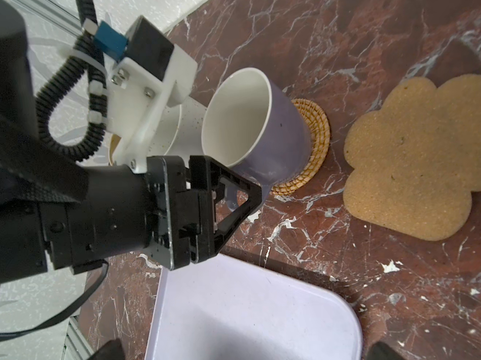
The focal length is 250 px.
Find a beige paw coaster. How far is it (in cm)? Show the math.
Location: (432, 154)
Edge pixels: (379, 109), (472, 196)
Apparent span = sqrt((472 - 379)^2 + (196 - 109)^2) = 127 px
Real span ≈ 9.8 cm
Depth = focal length * real span / apparent span = 250 * 9.8 / 127 = 19.3 cm
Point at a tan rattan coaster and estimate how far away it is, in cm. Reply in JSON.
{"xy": [315, 130], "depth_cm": 26.8}
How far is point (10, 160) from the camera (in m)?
0.087
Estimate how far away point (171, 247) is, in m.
0.149
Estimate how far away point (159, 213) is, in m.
0.157
